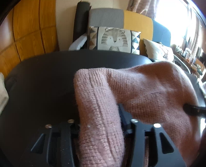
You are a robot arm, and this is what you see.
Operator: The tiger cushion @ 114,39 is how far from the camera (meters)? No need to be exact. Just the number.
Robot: 0.62
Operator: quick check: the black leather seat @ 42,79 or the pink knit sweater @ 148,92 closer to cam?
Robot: pink knit sweater
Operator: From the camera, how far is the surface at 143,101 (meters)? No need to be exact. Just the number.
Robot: 0.10
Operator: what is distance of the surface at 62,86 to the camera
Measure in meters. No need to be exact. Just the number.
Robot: 0.18
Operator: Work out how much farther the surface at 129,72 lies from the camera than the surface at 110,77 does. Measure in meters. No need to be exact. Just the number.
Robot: 0.03
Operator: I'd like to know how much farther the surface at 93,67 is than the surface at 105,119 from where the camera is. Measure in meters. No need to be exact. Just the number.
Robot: 0.17
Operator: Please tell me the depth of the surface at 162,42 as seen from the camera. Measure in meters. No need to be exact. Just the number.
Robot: 0.69
